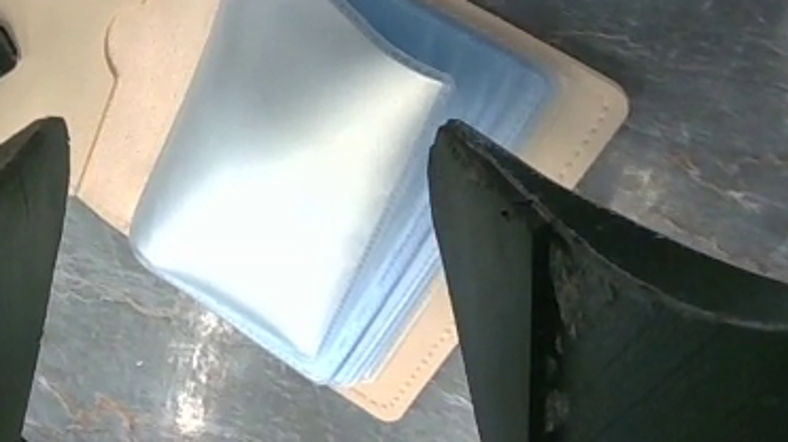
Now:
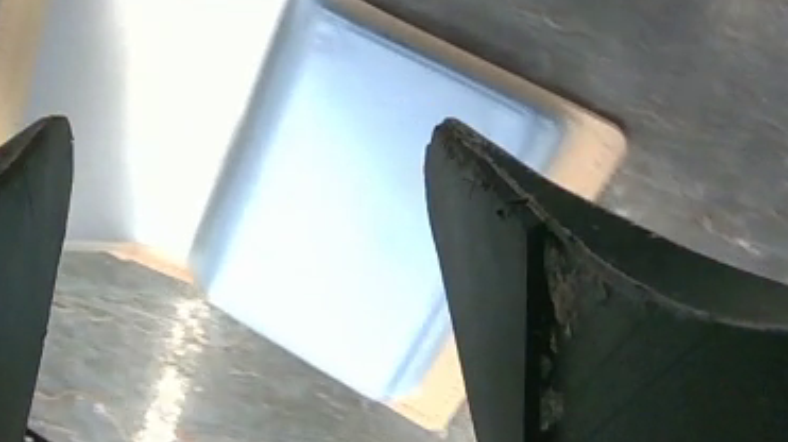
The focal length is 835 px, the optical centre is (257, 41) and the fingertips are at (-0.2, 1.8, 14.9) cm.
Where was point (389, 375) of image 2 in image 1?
[339, 358]
